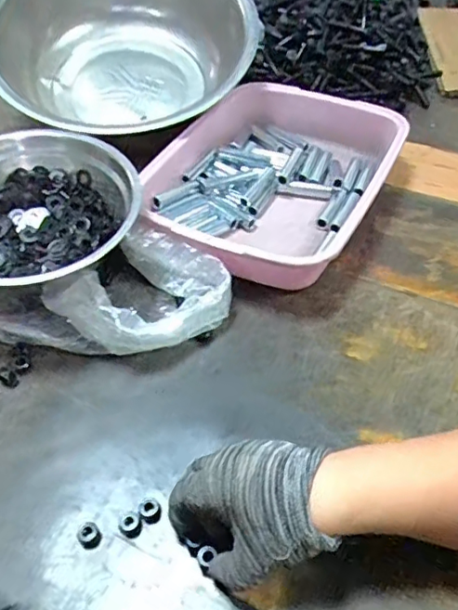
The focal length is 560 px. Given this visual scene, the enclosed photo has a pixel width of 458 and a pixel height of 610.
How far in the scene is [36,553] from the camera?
0.400 meters

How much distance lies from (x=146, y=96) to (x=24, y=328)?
449mm

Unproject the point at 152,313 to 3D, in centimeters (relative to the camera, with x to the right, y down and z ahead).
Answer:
(-7.8, 0.9, 57.1)

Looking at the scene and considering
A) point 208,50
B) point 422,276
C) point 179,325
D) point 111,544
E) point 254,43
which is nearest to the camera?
point 111,544

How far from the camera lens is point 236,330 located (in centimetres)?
54.8

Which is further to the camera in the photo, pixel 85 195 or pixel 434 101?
pixel 434 101

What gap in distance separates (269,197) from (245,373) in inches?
10.07

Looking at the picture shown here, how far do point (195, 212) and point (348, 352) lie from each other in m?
0.243

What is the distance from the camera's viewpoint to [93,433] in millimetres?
473

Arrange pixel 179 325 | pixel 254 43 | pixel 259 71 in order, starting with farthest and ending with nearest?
1. pixel 259 71
2. pixel 254 43
3. pixel 179 325

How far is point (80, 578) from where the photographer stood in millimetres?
389

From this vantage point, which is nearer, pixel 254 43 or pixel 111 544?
pixel 111 544

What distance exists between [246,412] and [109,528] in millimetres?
151

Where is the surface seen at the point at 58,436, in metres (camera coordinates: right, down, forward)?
(-0.145, 0.113, 0.472)

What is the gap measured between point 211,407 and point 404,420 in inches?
6.61

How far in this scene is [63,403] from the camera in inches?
19.46

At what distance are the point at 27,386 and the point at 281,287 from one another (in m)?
0.260

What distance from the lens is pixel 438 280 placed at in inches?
23.30

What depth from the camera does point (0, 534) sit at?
0.409 metres

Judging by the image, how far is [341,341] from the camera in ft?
1.749

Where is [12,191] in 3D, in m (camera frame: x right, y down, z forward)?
(-0.231, -0.121, 0.599)

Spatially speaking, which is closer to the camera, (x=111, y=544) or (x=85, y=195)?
(x=111, y=544)

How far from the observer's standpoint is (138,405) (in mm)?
491
